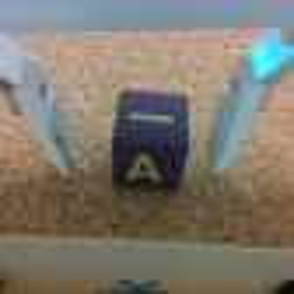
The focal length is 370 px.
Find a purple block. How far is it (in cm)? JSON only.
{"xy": [152, 148], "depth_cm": 16.7}
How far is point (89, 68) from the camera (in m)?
0.246
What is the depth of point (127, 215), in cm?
18.3
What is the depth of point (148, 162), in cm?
18.0
